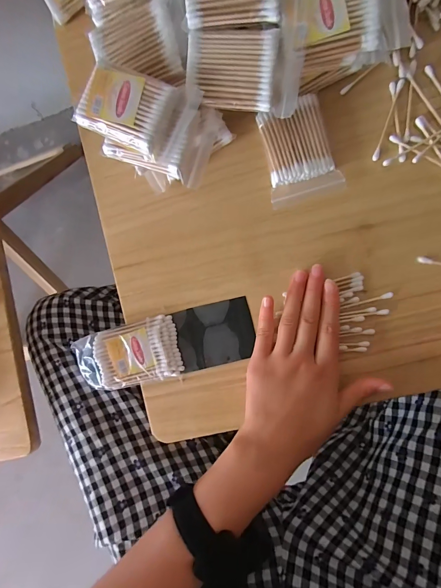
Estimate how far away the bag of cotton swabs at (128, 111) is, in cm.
25.2
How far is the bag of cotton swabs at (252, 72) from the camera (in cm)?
25.1
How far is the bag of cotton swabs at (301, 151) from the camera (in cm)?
28.9
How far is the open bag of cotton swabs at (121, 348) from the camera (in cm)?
31.9
